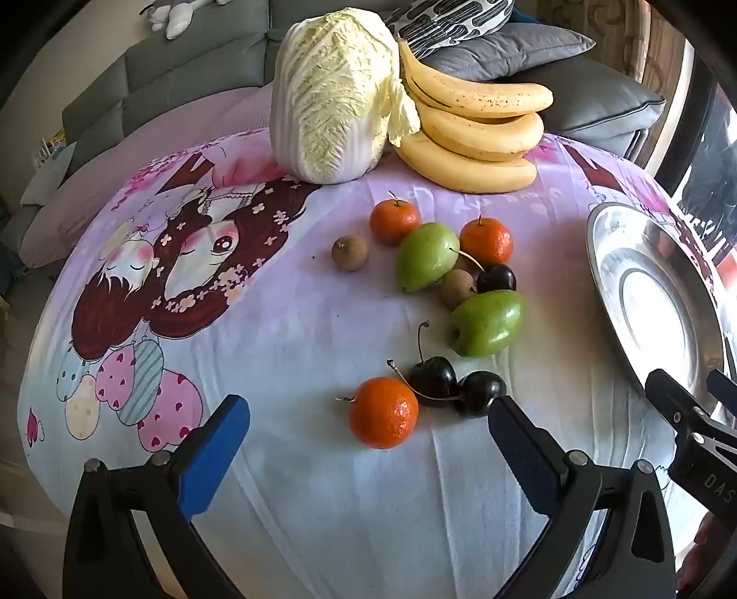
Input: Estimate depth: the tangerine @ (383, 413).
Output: 12.6 centimetres
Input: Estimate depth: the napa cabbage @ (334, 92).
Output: 15.6 centimetres
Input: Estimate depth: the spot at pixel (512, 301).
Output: 15.5 centimetres
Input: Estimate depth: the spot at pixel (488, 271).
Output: 17.7 centimetres
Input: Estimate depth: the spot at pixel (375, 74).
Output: 15.0 centimetres
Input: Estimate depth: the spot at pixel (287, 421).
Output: 15.4 centimetres
